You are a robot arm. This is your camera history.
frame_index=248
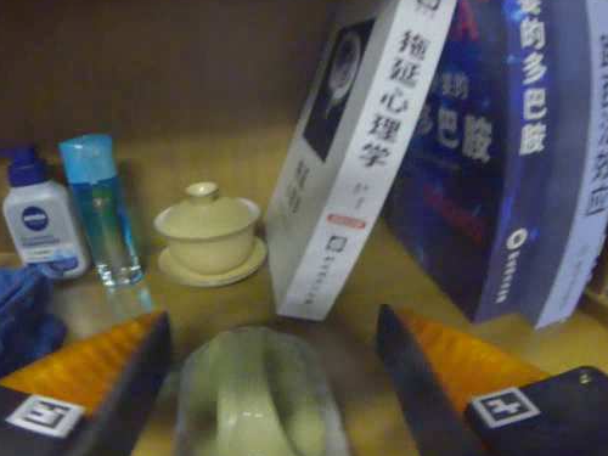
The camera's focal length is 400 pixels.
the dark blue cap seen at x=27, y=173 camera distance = 10.1 inches.
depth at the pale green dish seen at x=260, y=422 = 5.1 inches.
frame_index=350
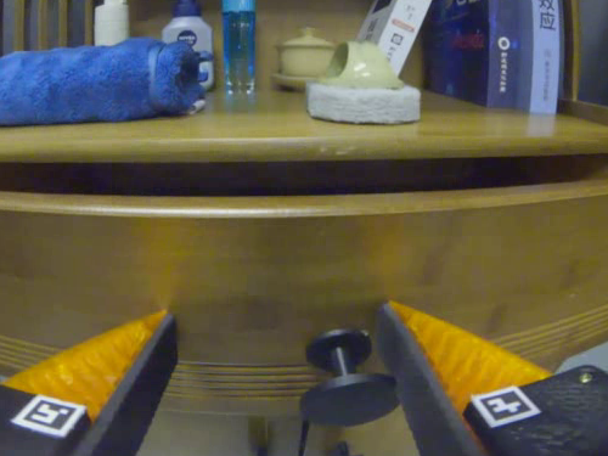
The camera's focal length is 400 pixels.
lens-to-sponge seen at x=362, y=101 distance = 9.0 inches.
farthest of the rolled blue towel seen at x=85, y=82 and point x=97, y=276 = The rolled blue towel seen at x=85, y=82.
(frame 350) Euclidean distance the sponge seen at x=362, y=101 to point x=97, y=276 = 7.2 inches.
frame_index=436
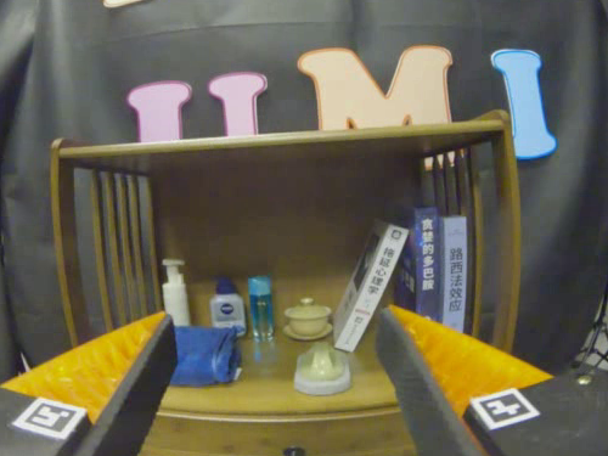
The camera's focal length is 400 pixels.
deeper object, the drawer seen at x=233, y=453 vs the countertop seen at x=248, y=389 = The countertop.
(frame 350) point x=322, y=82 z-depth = 9.6 inches.
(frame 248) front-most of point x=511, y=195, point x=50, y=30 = Point x=511, y=195.
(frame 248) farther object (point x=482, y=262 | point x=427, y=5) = Point x=482, y=262.
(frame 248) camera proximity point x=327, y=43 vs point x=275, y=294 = Point x=275, y=294.
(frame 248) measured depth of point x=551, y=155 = 7.2 inches.
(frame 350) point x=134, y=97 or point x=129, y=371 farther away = Point x=134, y=97.
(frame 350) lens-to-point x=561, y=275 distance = 6.4 inches.
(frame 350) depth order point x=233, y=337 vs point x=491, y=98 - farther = Point x=491, y=98.
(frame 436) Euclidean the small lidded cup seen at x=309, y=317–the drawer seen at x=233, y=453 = 12.0 inches.
